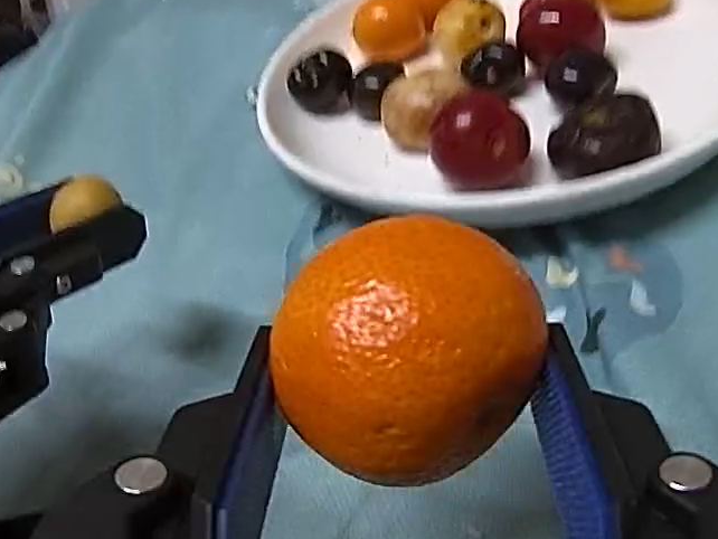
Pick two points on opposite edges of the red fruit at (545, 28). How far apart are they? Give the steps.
Real size ≈ 4.1 cm
Opposite edges: (516, 36), (600, 14)
Apparent size = sqrt((600 - 516)^2 + (36 - 14)^2) = 87 px
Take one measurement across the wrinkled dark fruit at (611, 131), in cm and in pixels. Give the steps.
Real size ≈ 4.3 cm
Opposite edges: (548, 153), (655, 117)
Apparent size = sqrt((655 - 548)^2 + (153 - 117)^2) = 113 px
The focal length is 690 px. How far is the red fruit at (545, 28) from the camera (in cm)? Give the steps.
Depth = focal length * real size / apparent size = 690 * 4.1 / 87 = 32.5 cm
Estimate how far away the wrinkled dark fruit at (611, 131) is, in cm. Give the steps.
Depth = focal length * real size / apparent size = 690 * 4.3 / 113 = 26.3 cm
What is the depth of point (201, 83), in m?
0.433
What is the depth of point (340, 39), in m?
0.391
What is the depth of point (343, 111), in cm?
34.8
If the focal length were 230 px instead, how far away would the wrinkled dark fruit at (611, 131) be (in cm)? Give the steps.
Depth = focal length * real size / apparent size = 230 * 4.3 / 113 = 8.8 cm
